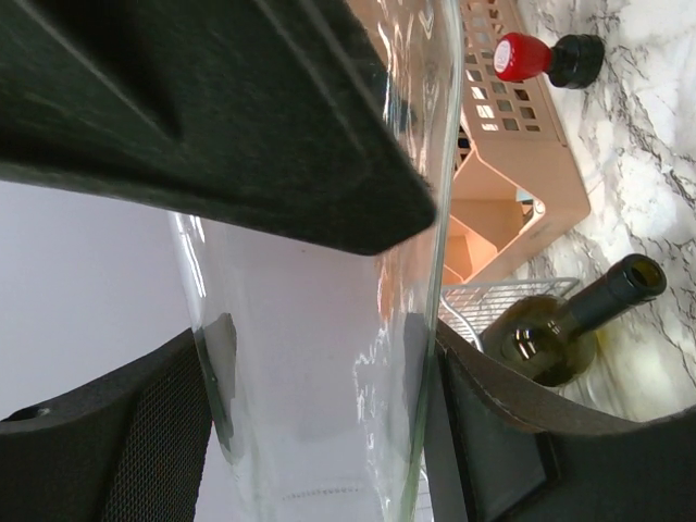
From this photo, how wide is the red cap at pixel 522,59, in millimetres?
roughly 44 mm

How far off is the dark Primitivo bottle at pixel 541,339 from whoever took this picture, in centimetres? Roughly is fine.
roughly 35 cm

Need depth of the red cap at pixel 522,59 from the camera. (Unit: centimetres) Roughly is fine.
roughly 35 cm

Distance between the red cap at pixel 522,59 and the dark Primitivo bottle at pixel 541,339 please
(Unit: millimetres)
roughly 212 mm

